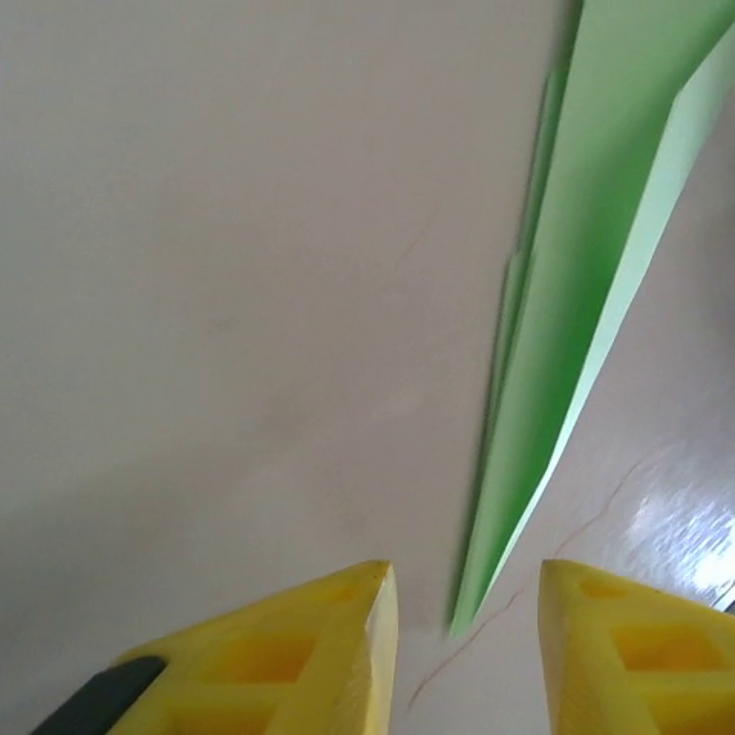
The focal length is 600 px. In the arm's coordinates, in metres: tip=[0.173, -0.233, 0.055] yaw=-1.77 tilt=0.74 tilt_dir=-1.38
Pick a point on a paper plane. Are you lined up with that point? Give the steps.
Paper plane: at (579, 307)
Spot straight below the gripper: (335, 505)
Offset right in the picture ≈ 0.074 m
Offset up in the picture ≈ 0.036 m
Picture right, in the arm's axes = (cos(yaw), sin(yaw)) = (cos(-1.77), sin(-1.77)) = (-0.198, -0.980)
Picture up, in the arm's axes = (-sin(yaw), cos(yaw)) = (0.980, -0.198)
Move = offset right * picture right + offset up * picture up = 0.074 * (-0.198, -0.980) + 0.036 * (0.980, -0.198) = (0.021, -0.080) m
Goal = tip + move = (0.173, -0.233) + (0.021, -0.080) = (0.194, -0.313) m
Distance to move = sqrt(0.021^2 + (-0.080)^2) = 0.083 m
Lined up (within 0.02 m)? 0.083 >= 0.02, so no
